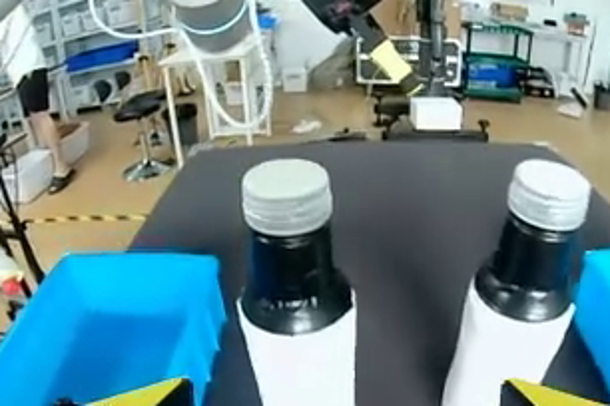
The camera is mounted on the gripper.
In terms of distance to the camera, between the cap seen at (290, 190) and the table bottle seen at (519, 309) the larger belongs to the table bottle.
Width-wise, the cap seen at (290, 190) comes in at 3.9 cm.
